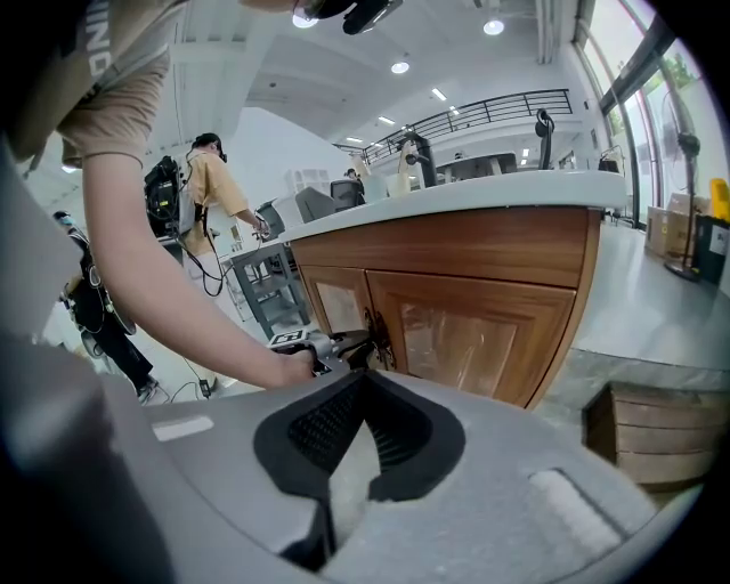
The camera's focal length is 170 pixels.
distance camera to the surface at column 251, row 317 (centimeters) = 171.3
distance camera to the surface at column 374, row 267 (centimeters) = 26.1
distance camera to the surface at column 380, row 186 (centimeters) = 50.8
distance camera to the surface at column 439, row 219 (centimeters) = 16.6
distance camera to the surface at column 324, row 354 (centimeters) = 25.1
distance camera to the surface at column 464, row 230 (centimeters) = 15.3
